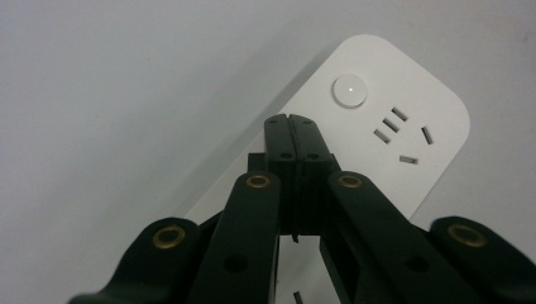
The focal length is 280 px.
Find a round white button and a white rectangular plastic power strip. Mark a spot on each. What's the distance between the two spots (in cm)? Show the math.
Round white button: pixel (350, 89), depth: about 11.9 cm
White rectangular plastic power strip: pixel (406, 134), depth: about 11.8 cm
Offset in the image plane: about 3.1 cm
Depth offset = 11.9 - 11.8 = 0.1 cm
Total distance = sqrt(offset in the image plane^2 + depth offset^2) = sqrt(3.1^2 + 0.1^2) = 3.1 cm
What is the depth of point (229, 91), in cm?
15.0
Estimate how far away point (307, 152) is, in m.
0.083
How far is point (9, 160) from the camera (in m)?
0.138
